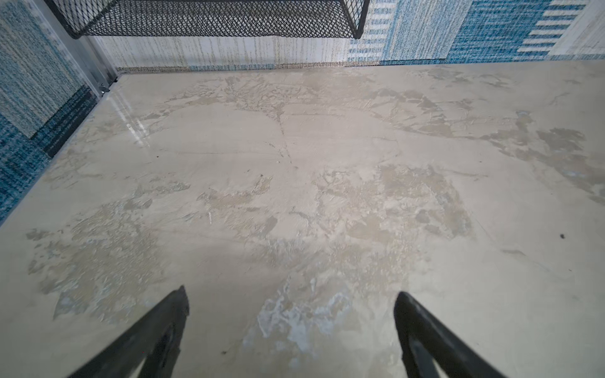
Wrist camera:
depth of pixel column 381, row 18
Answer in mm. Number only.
358
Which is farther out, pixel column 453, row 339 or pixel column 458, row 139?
pixel column 458, row 139
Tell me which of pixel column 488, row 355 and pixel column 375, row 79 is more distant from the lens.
pixel column 375, row 79
